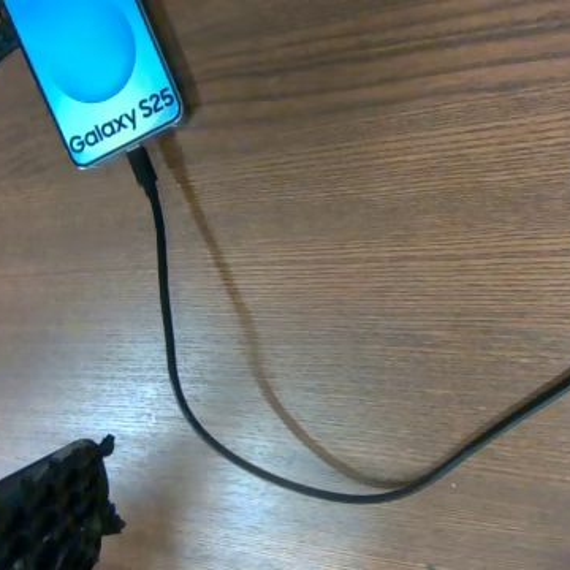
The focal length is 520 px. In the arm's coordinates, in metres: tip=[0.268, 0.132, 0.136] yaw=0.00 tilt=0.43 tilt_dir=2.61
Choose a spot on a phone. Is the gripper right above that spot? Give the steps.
Phone: pixel (91, 45)
Where the gripper would land: (477, 298)
Offset right in the picture ≈ -0.185 m
Offset up in the picture ≈ 0.113 m
Picture right, in the arm's axes = (cos(yaw), sin(yaw)) = (cos(0.00), sin(0.00)) = (1.000, 0.000)
Picture up, in the arm's axes = (-sin(yaw), cos(yaw)) = (0.000, 1.000)
Move = offset right × picture right + offset up × picture up = -0.185 × (1.000, 0.000) + 0.113 × (0.000, 1.000) = (-0.185, 0.113) m
Goal = tip + move = (0.268, 0.132) + (-0.185, 0.113) = (0.083, 0.245) m
Distance to move = √((-0.185)² + 0.113²) = 0.217 m
Lined up (within 0.02 m)? 0.217 ≥ 0.02, so no
